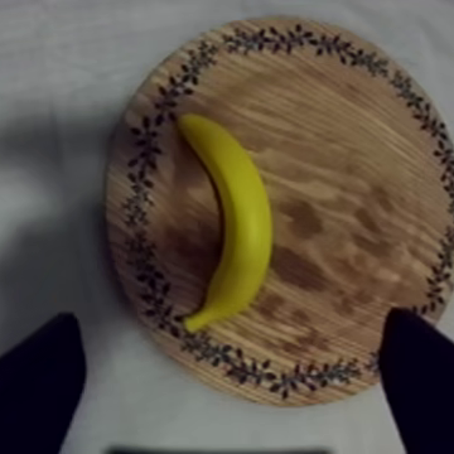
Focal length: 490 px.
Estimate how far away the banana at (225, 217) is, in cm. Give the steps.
True span ≈ 12.6 cm
Endpoints: (223, 128), (229, 316)
Span in pixels = √((229 − 223)² + (316 − 128)²) = 188 px
Distance = focal length × true span ÷ span in pixels = 490 × 12.6 ÷ 188 = 32.8 cm
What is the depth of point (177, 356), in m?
0.320
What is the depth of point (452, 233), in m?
0.404
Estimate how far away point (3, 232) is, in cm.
29.7
